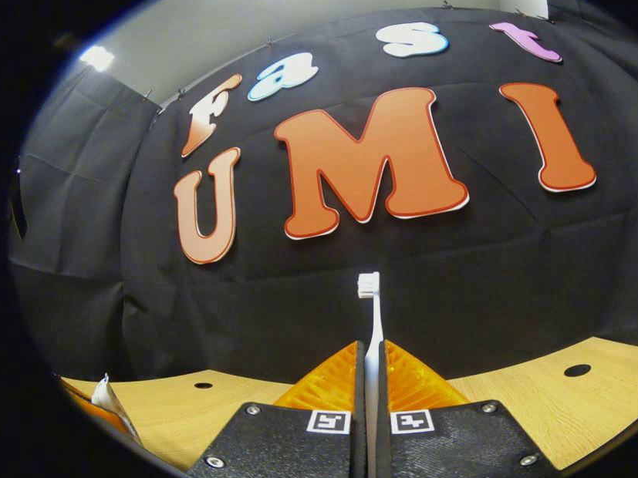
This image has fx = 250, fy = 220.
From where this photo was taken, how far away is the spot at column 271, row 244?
50.5 centimeters
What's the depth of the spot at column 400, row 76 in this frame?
42.5 centimeters
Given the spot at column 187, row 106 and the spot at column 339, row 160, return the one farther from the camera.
the spot at column 187, row 106
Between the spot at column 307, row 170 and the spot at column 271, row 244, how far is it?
18.4 centimeters
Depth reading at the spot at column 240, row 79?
62.9 centimeters
